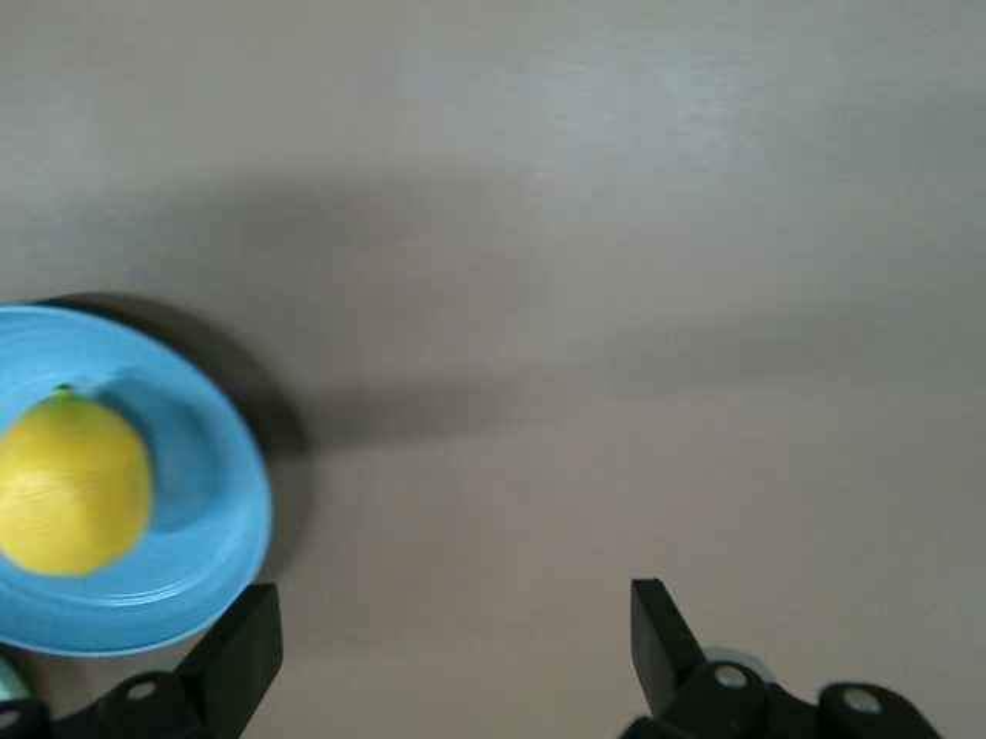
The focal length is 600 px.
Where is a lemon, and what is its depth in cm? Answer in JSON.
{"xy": [70, 485], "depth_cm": 25.8}
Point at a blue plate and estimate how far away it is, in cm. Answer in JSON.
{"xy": [201, 508], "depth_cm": 32.1}
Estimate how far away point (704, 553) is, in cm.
36.1
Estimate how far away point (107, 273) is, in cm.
28.7
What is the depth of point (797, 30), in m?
0.269
